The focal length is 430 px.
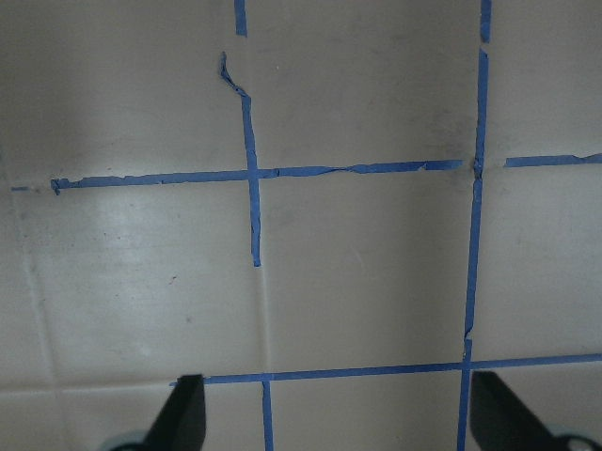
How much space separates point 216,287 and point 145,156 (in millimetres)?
158

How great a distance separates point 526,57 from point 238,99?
0.290m

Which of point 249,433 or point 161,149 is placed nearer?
point 161,149

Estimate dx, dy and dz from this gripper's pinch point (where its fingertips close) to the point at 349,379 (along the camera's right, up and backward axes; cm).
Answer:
(4.0, -12.5, -35.4)

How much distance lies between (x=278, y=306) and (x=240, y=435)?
17.6 centimetres

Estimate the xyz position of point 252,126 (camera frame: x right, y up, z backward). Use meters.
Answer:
(-0.055, 0.097, -0.440)

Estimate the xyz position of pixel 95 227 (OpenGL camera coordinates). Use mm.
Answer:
(-223, -6, -459)

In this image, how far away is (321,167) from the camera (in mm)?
452

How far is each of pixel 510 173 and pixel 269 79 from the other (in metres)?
0.270

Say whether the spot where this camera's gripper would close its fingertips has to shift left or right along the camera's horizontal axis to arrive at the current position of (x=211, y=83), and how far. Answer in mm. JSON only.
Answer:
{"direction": "left", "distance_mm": 105}

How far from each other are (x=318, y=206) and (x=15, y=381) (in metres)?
0.405

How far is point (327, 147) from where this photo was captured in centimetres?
44.8

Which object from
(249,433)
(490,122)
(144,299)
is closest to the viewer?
(490,122)

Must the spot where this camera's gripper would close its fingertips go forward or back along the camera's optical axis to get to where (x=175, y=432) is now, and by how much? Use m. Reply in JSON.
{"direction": "back", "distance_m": 0.048}

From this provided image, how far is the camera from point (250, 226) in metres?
0.465

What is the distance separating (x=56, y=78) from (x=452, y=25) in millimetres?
390

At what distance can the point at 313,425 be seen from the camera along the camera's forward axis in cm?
52.7

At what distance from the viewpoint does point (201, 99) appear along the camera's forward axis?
16.99 inches

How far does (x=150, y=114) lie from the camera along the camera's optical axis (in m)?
0.433

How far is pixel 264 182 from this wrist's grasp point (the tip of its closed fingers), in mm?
316

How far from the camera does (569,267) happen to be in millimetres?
489

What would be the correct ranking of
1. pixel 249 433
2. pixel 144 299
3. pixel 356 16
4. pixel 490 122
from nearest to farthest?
1. pixel 356 16
2. pixel 490 122
3. pixel 144 299
4. pixel 249 433

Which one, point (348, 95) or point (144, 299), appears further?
point (144, 299)

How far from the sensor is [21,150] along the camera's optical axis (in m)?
0.438

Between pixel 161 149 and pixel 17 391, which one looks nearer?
pixel 161 149

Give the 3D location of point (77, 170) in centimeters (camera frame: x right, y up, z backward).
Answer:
(-23.5, 5.3, -44.4)

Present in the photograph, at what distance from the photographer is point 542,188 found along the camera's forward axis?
1.528 feet
